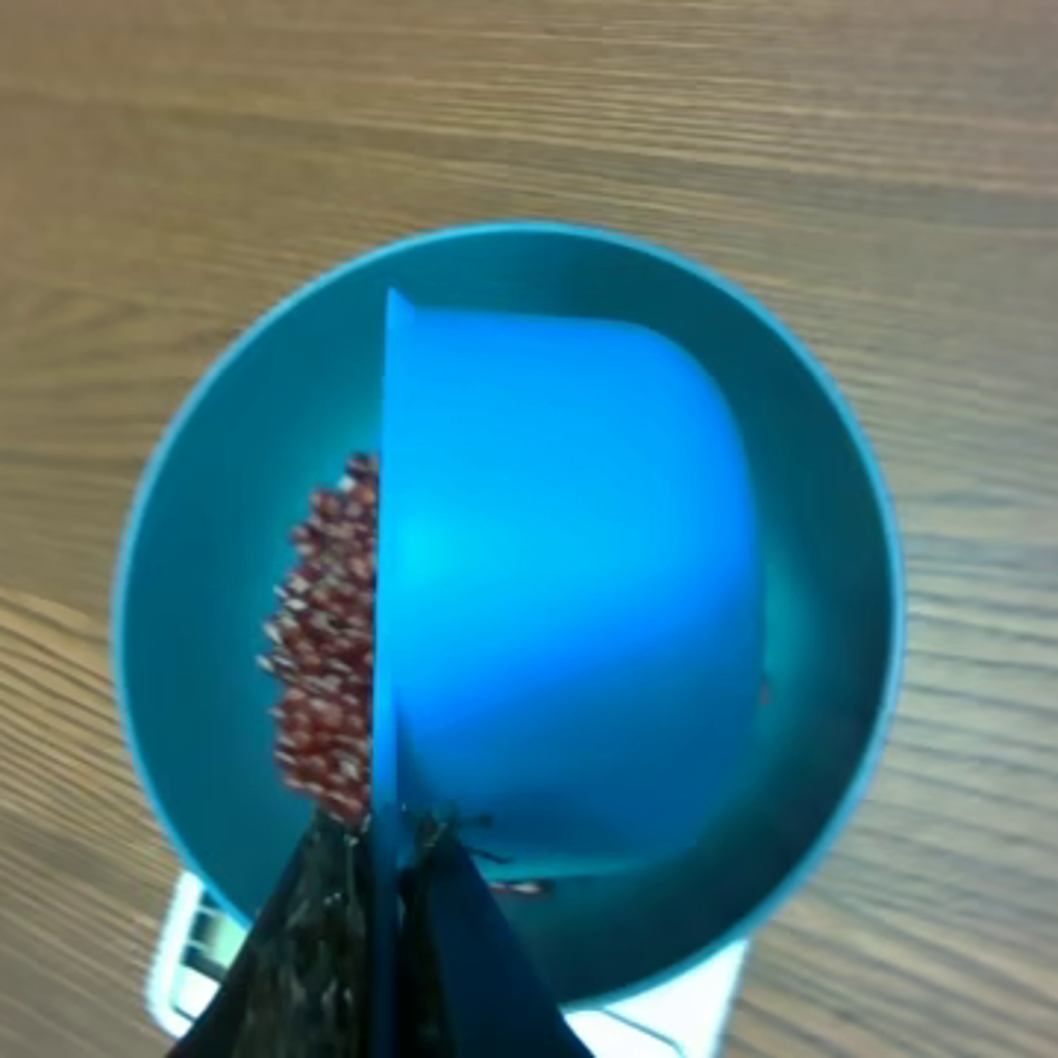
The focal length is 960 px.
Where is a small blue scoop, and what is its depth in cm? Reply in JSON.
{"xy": [568, 592], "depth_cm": 10.4}
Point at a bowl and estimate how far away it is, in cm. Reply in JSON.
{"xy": [280, 412], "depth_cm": 24.8}
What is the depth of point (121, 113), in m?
0.404
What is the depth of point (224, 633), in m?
0.250
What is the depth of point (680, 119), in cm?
32.8
